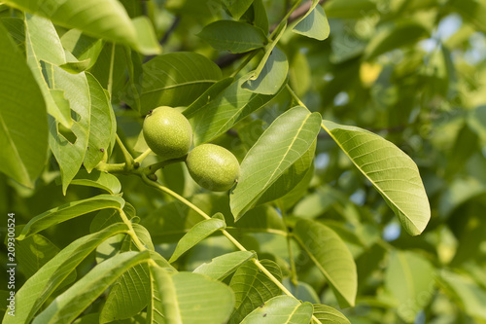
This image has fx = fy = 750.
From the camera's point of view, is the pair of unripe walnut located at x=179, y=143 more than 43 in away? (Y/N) N
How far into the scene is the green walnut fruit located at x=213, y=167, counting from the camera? ~21.5 in
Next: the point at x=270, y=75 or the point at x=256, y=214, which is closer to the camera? The point at x=270, y=75
